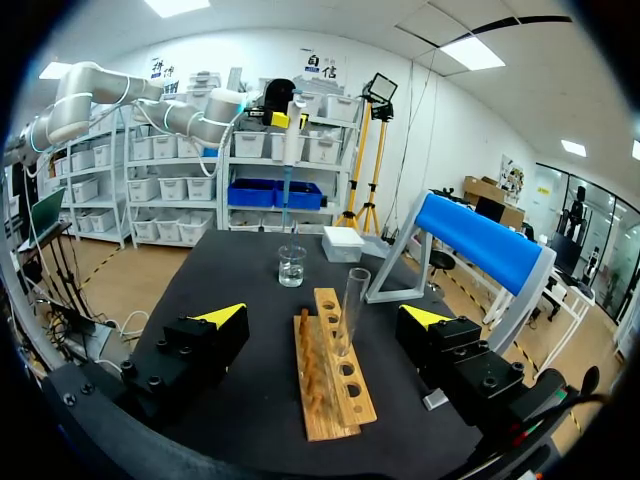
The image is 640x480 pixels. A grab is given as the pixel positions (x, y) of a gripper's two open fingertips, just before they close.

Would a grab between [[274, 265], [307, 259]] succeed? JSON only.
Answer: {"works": true}

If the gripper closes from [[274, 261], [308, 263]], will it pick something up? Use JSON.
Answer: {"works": true}

